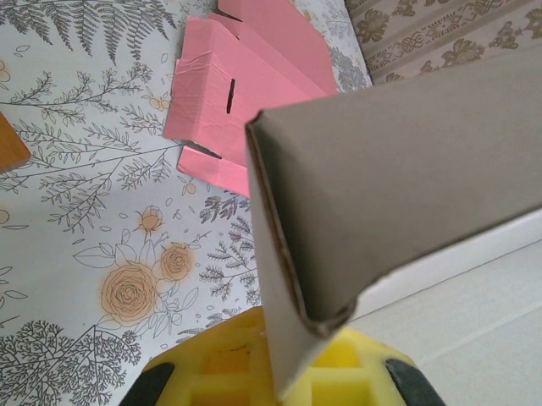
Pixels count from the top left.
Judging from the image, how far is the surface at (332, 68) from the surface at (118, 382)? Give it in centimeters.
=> 52 centimeters
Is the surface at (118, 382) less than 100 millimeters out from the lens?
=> No
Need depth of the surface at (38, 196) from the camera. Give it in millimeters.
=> 200 millimeters
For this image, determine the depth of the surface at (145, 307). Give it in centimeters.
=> 23 centimeters
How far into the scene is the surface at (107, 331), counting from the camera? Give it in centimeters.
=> 21 centimeters
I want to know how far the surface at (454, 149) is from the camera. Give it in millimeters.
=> 64 millimeters
